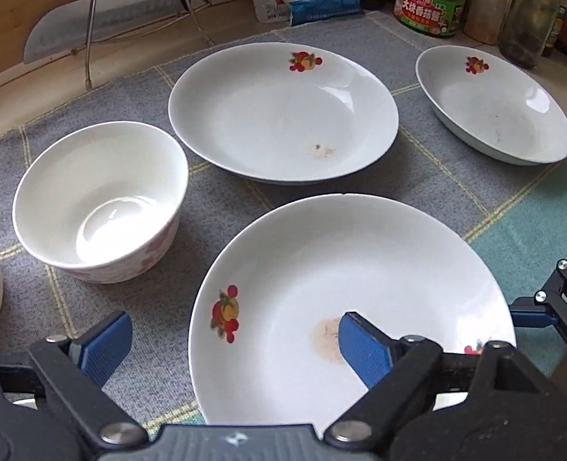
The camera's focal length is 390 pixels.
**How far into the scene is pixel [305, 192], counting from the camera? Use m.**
0.284 m

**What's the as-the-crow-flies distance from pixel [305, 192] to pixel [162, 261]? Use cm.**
11.2 cm

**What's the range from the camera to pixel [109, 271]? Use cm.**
18.9 cm

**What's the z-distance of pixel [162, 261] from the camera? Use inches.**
9.6 in

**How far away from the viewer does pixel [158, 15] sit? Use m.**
0.360 m

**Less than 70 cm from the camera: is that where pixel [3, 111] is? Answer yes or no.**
Yes

